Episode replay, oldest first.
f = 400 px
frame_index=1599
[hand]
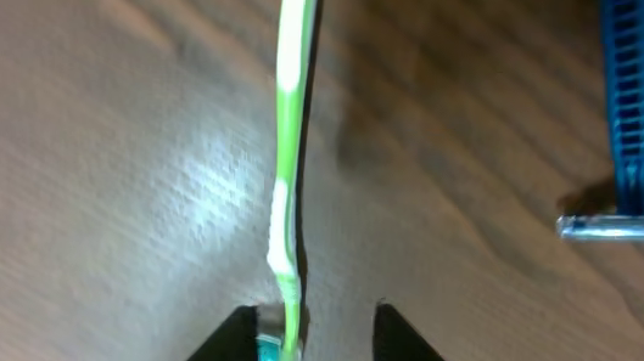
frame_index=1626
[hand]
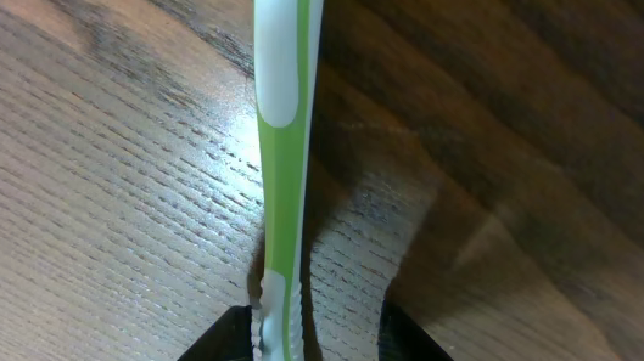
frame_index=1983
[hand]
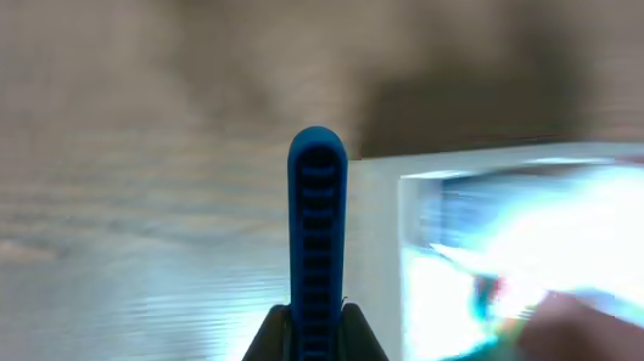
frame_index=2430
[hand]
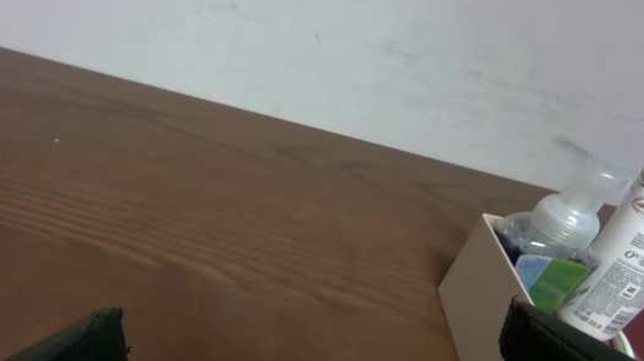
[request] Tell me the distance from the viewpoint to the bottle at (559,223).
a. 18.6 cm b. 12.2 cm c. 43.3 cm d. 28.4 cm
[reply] d. 28.4 cm
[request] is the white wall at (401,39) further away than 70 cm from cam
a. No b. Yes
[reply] a. No
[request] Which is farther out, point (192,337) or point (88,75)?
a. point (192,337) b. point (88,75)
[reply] b. point (88,75)
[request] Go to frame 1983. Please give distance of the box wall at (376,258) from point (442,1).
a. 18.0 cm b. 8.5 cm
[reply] a. 18.0 cm
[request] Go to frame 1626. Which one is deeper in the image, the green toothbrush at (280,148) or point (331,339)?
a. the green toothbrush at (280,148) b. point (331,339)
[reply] b. point (331,339)
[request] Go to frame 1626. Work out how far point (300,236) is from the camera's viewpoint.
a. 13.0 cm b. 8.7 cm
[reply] b. 8.7 cm
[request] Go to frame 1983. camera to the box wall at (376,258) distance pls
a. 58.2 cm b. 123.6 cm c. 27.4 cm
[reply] c. 27.4 cm
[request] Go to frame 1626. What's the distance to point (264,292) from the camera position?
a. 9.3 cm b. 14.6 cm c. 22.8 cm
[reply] a. 9.3 cm
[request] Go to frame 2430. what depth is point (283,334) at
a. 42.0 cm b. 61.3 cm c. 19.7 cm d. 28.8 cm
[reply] d. 28.8 cm
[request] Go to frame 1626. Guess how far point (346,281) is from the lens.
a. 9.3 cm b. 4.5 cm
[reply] a. 9.3 cm
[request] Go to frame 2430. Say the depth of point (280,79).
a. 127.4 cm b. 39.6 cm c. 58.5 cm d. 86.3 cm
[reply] c. 58.5 cm
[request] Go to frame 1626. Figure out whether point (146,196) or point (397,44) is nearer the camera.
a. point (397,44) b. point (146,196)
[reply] a. point (397,44)
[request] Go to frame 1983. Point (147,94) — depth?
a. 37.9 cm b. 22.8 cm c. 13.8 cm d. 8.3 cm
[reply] b. 22.8 cm
